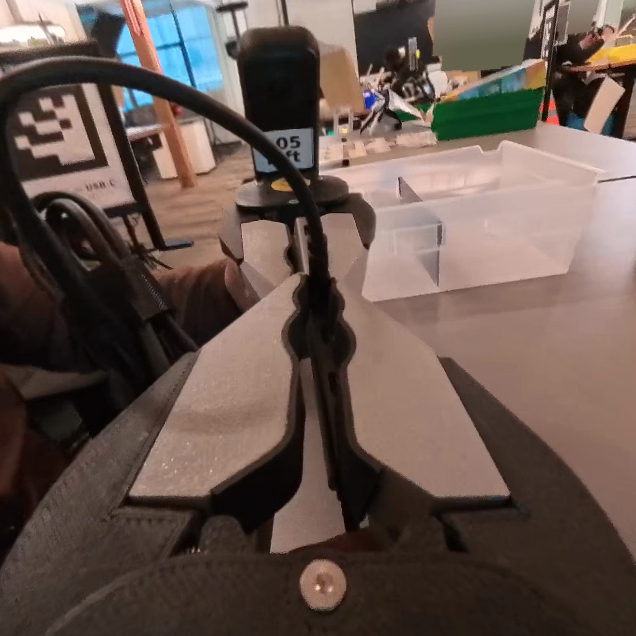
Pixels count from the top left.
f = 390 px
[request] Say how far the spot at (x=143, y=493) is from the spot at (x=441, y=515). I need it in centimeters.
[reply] 4.9
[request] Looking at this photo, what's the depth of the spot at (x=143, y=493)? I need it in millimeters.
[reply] 64
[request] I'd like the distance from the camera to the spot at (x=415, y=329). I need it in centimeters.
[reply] 36.1
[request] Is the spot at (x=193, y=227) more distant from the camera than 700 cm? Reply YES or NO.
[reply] NO.
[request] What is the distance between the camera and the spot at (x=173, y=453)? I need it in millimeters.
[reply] 71
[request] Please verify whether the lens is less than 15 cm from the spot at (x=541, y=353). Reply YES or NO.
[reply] NO.
